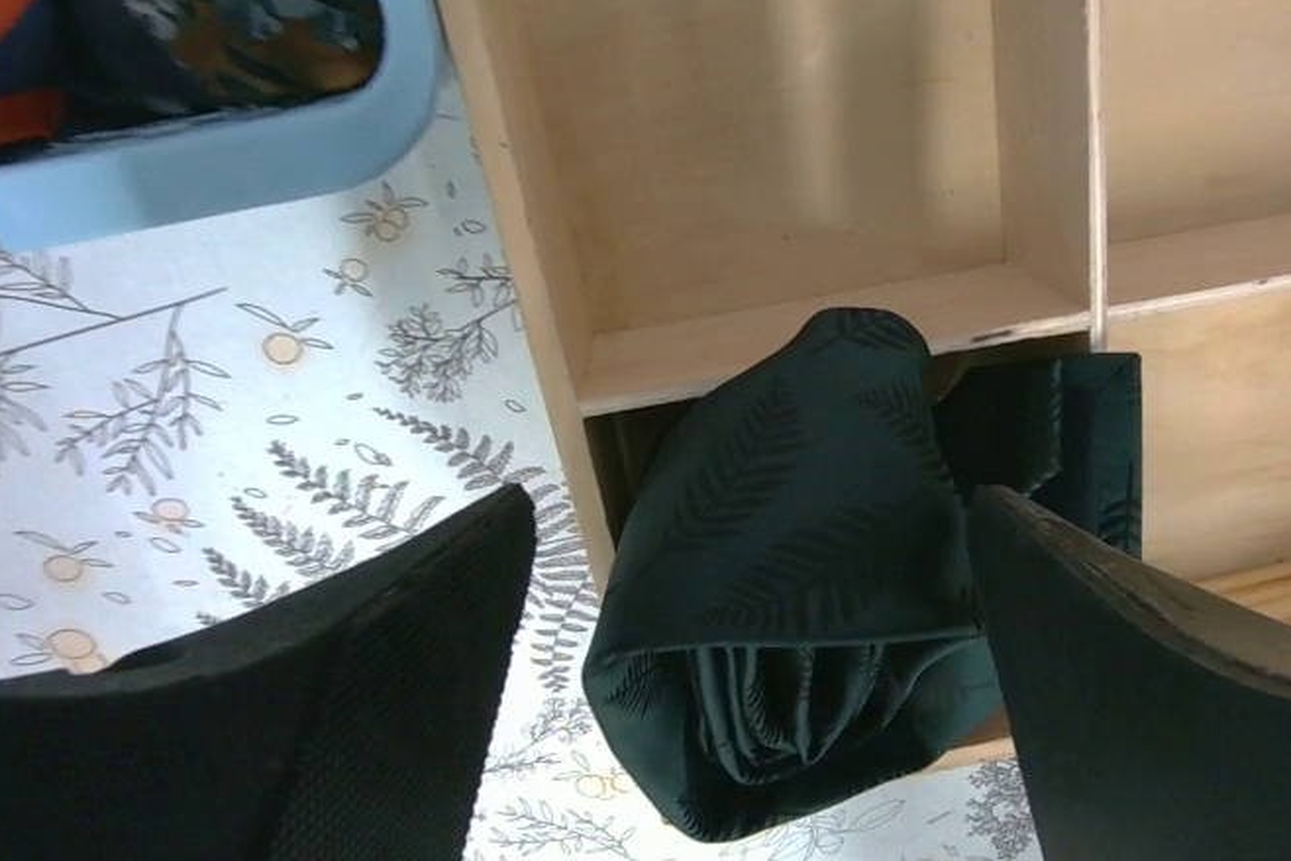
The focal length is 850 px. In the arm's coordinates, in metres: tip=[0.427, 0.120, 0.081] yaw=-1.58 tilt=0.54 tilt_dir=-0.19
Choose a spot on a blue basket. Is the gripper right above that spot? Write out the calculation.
Blue basket: pixel (191, 169)
Spot straight below the gripper: (753, 504)
Offset right in the picture ≈ -0.077 m
Offset up in the picture ≈ 0.059 m
Picture right, in the arm's axes = (cos(yaw), sin(yaw)) = (cos(-1.58), sin(-1.58)) = (-0.009, -1.000)
Picture up, in the arm's axes = (-sin(yaw), cos(yaw)) = (1.000, -0.009)
Move = offset right · picture right + offset up · picture up = -0.077 · (-0.009, -1.000) + 0.059 · (1.000, -0.009) = (0.060, 0.076) m
Target = tip + move = (0.427, 0.120) + (0.060, 0.076) = (0.487, 0.196) m
Length of the move = √(0.060² + 0.076²) = 0.097 m
Lined up (within 0.02 m)? 0.097 ≥ 0.02, so no
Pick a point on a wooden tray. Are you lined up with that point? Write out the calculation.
Wooden tray: pixel (1186, 140)
Spot straight below the gripper: (753, 504)
Offset right in the picture ≈ 0.114 m
Offset up in the picture ≈ 0.056 m
Picture right, in the arm's axes = (cos(yaw), sin(yaw)) = (cos(-1.58), sin(-1.58)) = (-0.009, -1.000)
Picture up, in the arm's axes = (-sin(yaw), cos(yaw)) = (1.000, -0.009)
Move = offset right · picture right + offset up · picture up = 0.114 · (-0.009, -1.000) + 0.056 · (1.000, -0.009) = (0.055, -0.115) m
Target = tip + move = (0.427, 0.120) + (0.055, -0.115) = (0.482, 0.005) m
Length of the move = √(0.055² + (-0.115)²) = 0.127 m
Lined up (within 0.02 m)? 0.127 ≥ 0.02, so no
